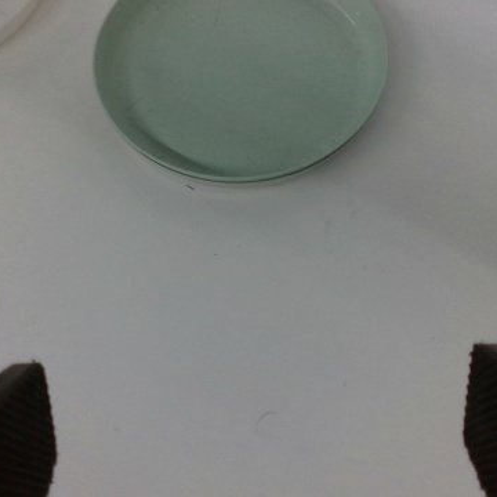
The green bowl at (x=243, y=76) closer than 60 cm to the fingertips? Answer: Yes.
